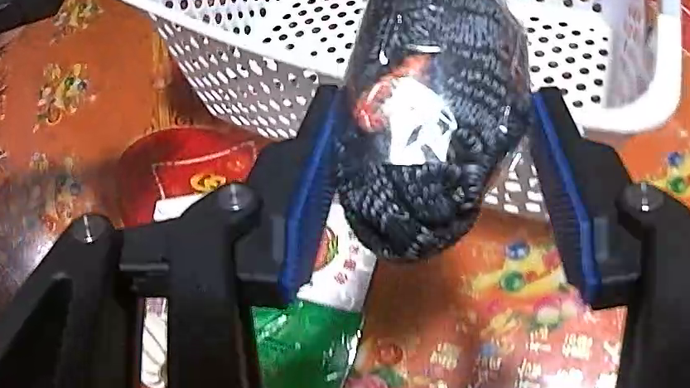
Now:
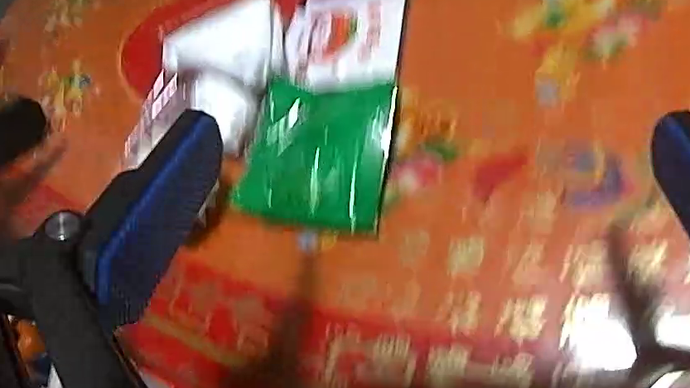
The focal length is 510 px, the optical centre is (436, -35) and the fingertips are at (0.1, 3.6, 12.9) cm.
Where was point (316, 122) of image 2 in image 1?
[292, 328]
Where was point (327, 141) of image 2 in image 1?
[298, 351]
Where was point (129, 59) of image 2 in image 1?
[121, 184]
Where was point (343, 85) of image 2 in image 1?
[319, 298]
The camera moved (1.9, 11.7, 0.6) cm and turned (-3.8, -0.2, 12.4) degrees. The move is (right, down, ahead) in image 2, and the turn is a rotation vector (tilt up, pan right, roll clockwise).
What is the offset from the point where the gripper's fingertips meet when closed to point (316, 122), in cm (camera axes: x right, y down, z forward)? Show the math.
Match in image 1: (292, 328)
Lens distortion: too large to triangulate
Depth by eye ≈ 20.3 cm
Right of the camera ≈ -5.1 cm
Down from the camera ≈ 6.6 cm
Offset = (right, down, depth) − fingertips = (-5.1, 6.6, 20.3) − (0.1, 3.6, 12.9) = (-5.2, 3.0, 7.4) cm
Between the fingers? no
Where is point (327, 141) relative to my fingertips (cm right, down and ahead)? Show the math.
Match in image 1: (298, 351)
Lens distortion: too large to triangulate
Depth by eye ≈ 19.3 cm
Right of the camera ≈ -4.4 cm
Down from the camera ≈ 7.1 cm
Offset = (right, down, depth) − fingertips = (-4.4, 7.1, 19.3) − (0.1, 3.6, 12.9) = (-4.5, 3.5, 6.4) cm
Between the fingers? no
